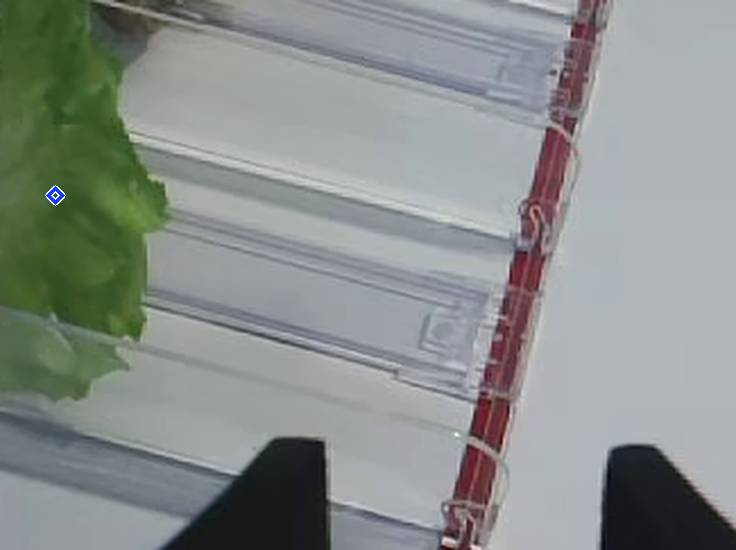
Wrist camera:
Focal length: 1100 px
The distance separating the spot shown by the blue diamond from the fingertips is 178 mm.
